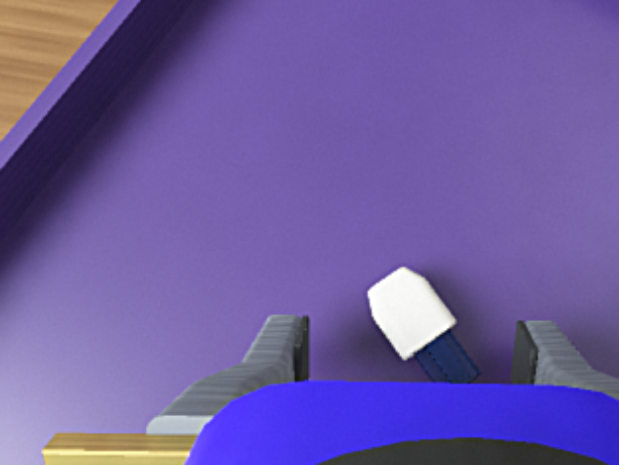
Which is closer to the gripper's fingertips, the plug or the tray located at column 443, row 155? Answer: The plug.
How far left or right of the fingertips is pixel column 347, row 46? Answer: Left by 1.9 cm.
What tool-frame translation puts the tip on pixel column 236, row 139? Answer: Left by 5.3 cm; up by 4.7 cm; forward by 4.9 cm.
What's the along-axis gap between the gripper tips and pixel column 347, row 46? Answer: 6.7 cm.
